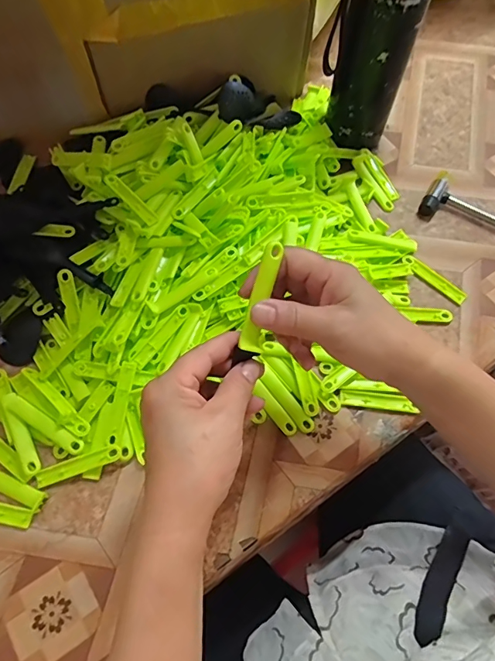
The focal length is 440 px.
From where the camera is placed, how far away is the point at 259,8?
0.469 metres

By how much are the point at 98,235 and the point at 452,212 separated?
39.8 centimetres

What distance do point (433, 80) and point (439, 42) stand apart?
8.0 cm

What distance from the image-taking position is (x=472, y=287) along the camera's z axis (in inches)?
18.58

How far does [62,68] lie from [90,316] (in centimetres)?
26.1

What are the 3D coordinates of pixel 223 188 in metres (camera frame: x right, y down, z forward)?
(-0.026, -0.151, 0.469)

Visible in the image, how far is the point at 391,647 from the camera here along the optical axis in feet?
1.152

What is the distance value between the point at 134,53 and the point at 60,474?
0.417 meters

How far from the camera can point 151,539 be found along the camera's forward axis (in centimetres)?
24.1

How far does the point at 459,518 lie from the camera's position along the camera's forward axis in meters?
0.484

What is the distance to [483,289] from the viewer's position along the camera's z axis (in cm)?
47.4

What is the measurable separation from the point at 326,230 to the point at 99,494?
344 mm

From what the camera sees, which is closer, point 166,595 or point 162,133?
point 166,595

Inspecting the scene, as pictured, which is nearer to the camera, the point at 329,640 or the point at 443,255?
the point at 329,640

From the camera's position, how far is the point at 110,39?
0.434 meters

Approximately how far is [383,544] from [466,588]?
0.098 meters

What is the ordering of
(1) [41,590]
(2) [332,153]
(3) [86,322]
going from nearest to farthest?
(1) [41,590] < (3) [86,322] < (2) [332,153]

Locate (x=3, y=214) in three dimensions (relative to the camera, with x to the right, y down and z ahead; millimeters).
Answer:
(-258, -122, 467)

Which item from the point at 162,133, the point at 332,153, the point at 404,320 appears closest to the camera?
the point at 404,320

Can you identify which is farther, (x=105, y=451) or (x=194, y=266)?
(x=194, y=266)

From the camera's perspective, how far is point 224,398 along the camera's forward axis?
0.278 m

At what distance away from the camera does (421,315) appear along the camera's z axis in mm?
457

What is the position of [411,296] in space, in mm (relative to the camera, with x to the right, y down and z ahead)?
(174, -37, 470)
